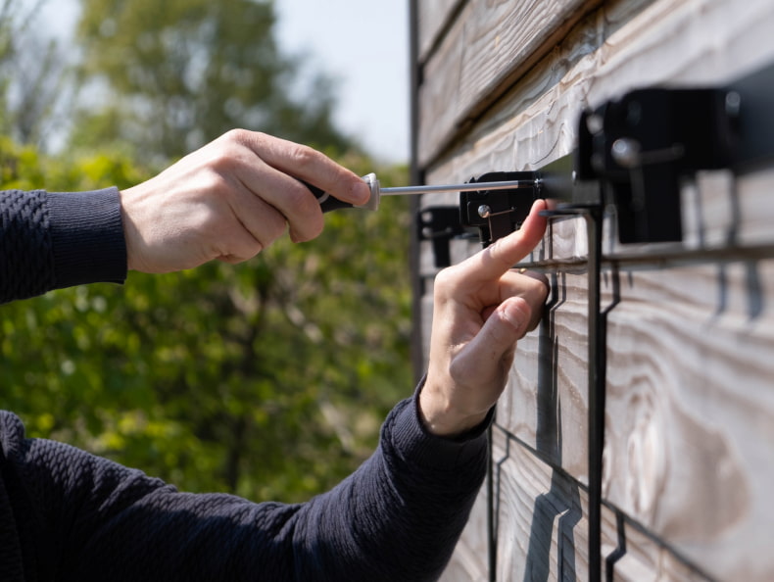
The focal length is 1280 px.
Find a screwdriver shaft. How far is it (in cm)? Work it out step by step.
Position in the image: (458, 186)
Endpoints: (379, 192), (534, 182)
Span in pixels = √((534 - 379)² + (192 - 182)²) = 155 px
Real span ≈ 10.5 cm
Depth = focal length × real span / span in pixels = 1280 × 10.5 / 155 = 86.7 cm
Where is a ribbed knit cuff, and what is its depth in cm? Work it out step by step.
Position in the image: (432, 443)
Endpoints: (386, 424), (485, 456)
Span in pixels = √((485 - 386)² + (456 - 424)²) = 104 px
Real span ≈ 7.7 cm
Depth = focal length × real span / span in pixels = 1280 × 7.7 / 104 = 94.8 cm
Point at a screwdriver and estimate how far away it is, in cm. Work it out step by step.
Position in the image: (410, 191)
Endpoints: (317, 199), (535, 181)
Span in pixels = √((535 - 317)² + (199 - 181)²) = 219 px
Real span ≈ 15.1 cm
Depth = focal length × real span / span in pixels = 1280 × 15.1 / 219 = 88.3 cm
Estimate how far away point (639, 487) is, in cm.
72.5
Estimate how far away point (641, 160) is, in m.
0.658
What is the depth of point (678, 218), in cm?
66.4
